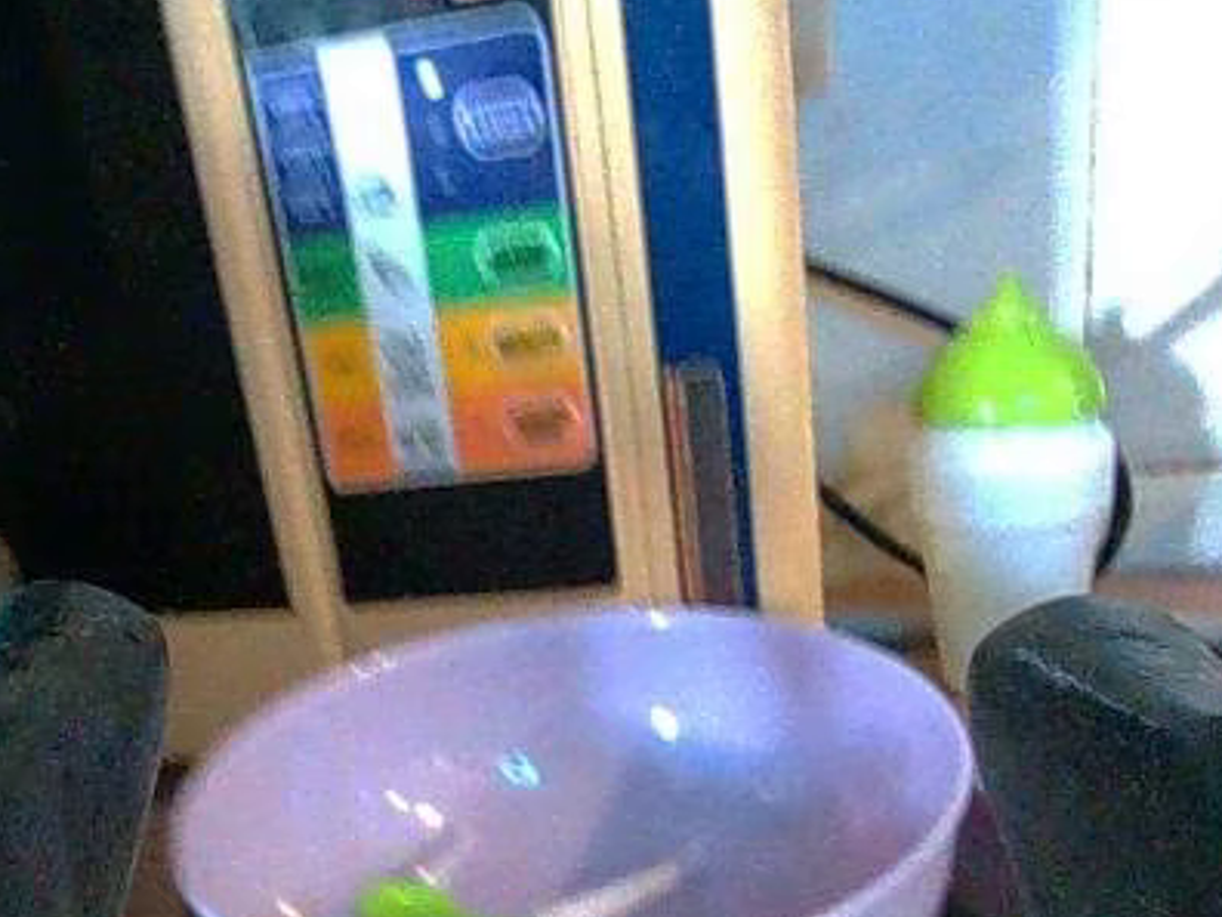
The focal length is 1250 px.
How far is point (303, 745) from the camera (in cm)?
26.2
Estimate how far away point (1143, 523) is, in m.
0.428
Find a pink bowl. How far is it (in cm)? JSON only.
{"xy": [572, 748], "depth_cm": 29.1}
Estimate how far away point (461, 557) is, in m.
0.308
